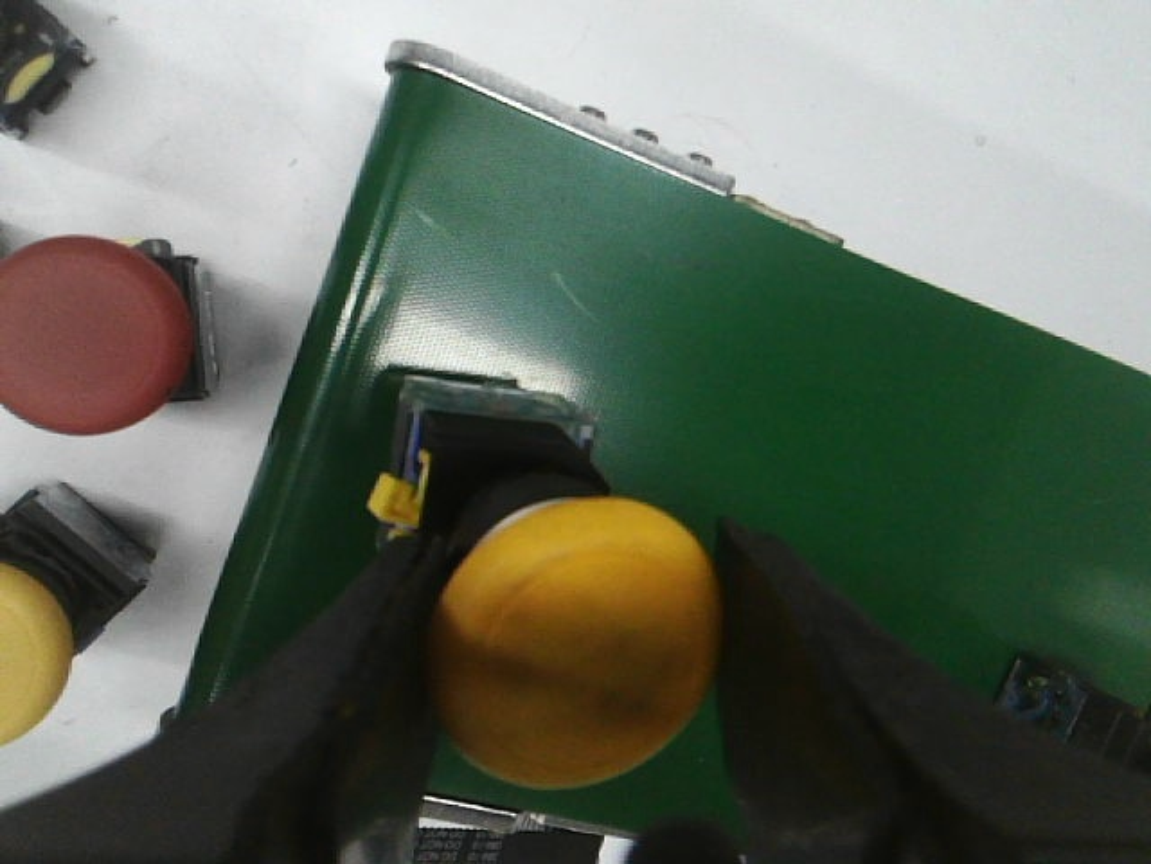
Prompt: If the arm must approach the yellow button at (572, 638) from the side without crossing over the red button at (94, 319) in the image, should it come from the right or left?
Response: Right

Prompt: With a depth crop keeping only points closer than some threshold, which of the red button at (94, 319) or the yellow button at (572, 638) could be kept while the other is removed?
Response: The yellow button

Prompt: If the gripper traveled in a straight line from the camera to each object, which trip would be longer, the red button at (94, 319) or the yellow button at (572, 638)?
Response: The red button

Prompt: A card covers exactly one half of the image, left or right. Which half must it be if the red button at (94, 319) is showing?
Response: Right

Prompt: If you cropped rows off the bottom of the photo one at a time, which of the yellow button at (572, 638) or the red button at (94, 319) would disappear first?
Response: The yellow button

